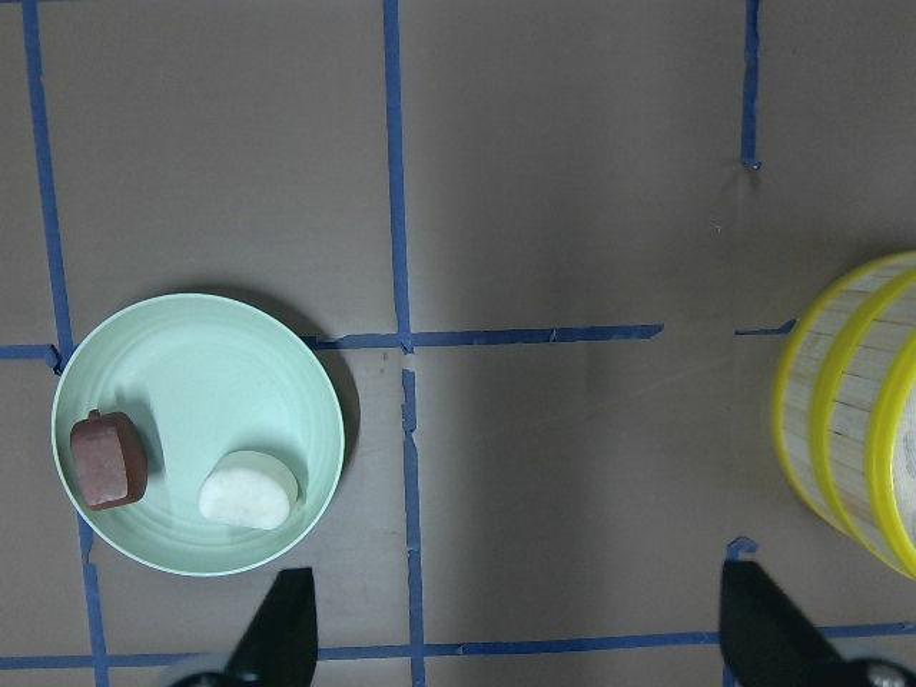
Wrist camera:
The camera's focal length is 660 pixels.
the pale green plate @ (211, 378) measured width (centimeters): 19.9
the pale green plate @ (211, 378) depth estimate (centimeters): 47.3
